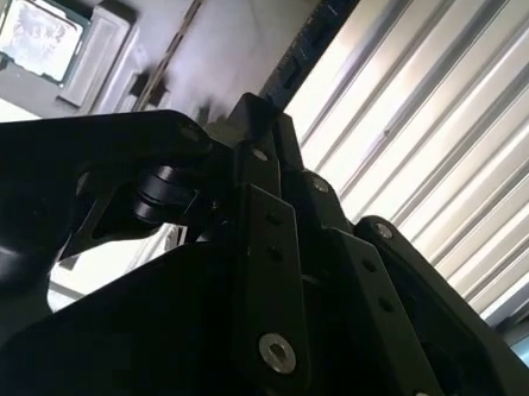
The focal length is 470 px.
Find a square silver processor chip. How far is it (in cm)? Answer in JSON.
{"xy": [37, 35], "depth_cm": 21.2}
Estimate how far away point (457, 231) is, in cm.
28.4
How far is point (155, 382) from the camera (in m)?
0.061
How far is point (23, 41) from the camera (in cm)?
21.4
